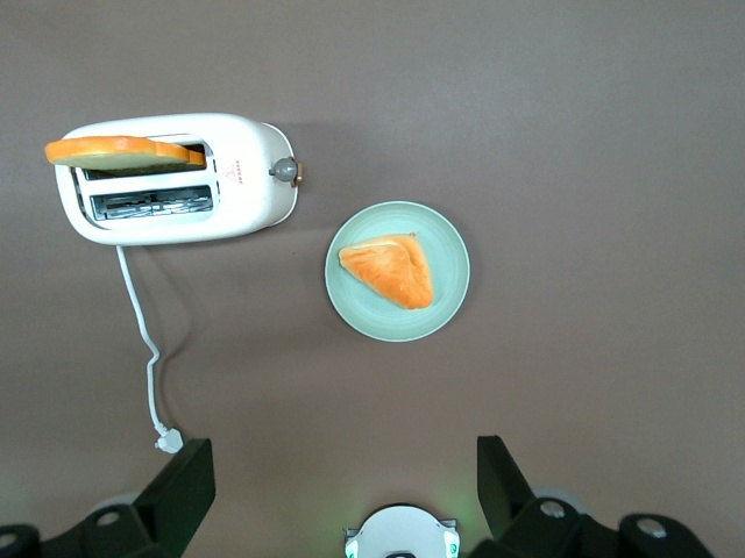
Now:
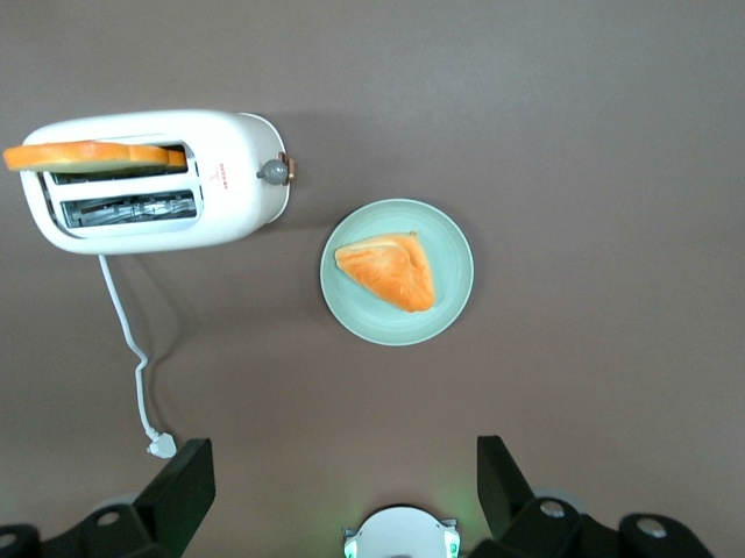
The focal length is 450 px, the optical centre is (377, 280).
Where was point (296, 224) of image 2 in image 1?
[303, 226]
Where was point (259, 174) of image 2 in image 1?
[270, 172]
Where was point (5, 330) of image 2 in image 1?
[26, 326]
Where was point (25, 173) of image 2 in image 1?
[59, 168]
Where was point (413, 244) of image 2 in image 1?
[413, 244]
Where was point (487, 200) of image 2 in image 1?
[482, 203]
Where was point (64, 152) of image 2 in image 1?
[100, 145]
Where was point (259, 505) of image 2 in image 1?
[262, 503]
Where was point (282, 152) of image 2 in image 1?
[291, 157]
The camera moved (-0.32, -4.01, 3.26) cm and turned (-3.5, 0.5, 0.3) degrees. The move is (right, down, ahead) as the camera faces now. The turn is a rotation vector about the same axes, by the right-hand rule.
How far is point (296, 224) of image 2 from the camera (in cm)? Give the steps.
In image 1: (303, 226)
Lens distortion: small
Without the rotation = (303, 226) rotated by (3.5, -0.5, -0.3) degrees = (298, 198)
Parallax in y = 198 - 224 = -26 px
Pixels from centre = 198 - 280 = -82 px
Depth = (focal length * move down - pixels from centre * move ahead) / parallax = (450 * (-4.01) - (-82) * 3.26) / (-26) = (-1804.5 - (-267.32)) / (-26) = -1537.18 / (-26) = 59.1 cm
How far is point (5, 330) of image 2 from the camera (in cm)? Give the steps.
In image 1: (26, 326)
Lens distortion: small
Without the rotation = (26, 326) rotated by (3.5, -0.5, -0.3) degrees = (21, 300)
Parallax in y = 300 - 330 = -30 px
Pixels from centre = 300 - 280 = 20 px
Depth = (focal length * move down - pixels from centre * move ahead) / parallax = (450 * (-4.01) - 20 * 3.26) / (-30) = (-1804.5 - 65.2) / (-30) = -1869.7 / (-30) = 62.3 cm
